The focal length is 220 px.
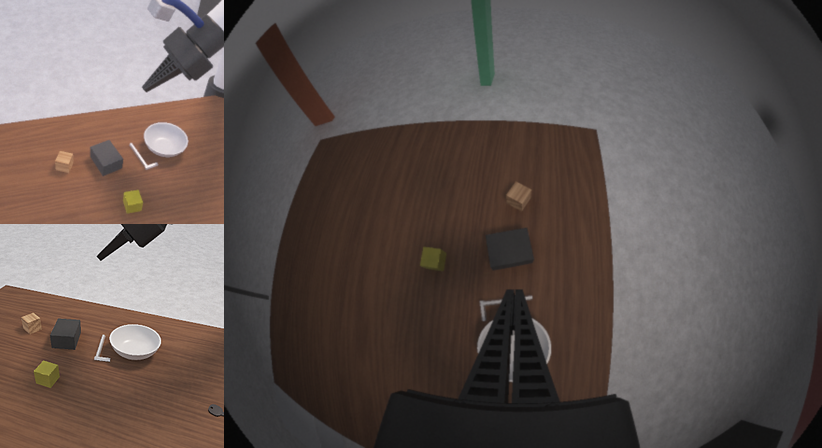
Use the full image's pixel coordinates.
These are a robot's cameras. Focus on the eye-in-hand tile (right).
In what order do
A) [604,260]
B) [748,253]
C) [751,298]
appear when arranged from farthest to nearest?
[748,253] → [751,298] → [604,260]

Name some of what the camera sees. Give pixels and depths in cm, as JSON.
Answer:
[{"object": "cube", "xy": [433, 259], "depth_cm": 30.3}, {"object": "hex key", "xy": [493, 302], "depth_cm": 30.6}, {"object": "box", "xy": [509, 249], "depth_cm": 30.9}]

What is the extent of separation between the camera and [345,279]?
30.8 centimetres

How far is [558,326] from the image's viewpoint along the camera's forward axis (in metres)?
0.303

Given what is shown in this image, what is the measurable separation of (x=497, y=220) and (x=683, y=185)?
1.455 metres

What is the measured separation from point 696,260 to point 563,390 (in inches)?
49.40

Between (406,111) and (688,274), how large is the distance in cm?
223.9

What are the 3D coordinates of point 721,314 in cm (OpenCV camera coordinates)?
(128.1, 58.8, 89.6)

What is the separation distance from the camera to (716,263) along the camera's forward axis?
40.01 inches

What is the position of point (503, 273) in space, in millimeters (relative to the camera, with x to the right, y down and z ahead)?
(-30, 76, 330)

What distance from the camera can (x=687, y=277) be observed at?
0.987 meters

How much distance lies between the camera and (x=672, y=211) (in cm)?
112.8

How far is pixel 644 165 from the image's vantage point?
1238 mm

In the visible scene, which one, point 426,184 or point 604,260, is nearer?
point 604,260

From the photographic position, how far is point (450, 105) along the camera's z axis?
137.7cm

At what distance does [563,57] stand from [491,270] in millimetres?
2232

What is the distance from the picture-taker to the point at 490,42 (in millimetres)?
1175

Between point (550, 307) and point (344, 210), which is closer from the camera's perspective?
point (550, 307)
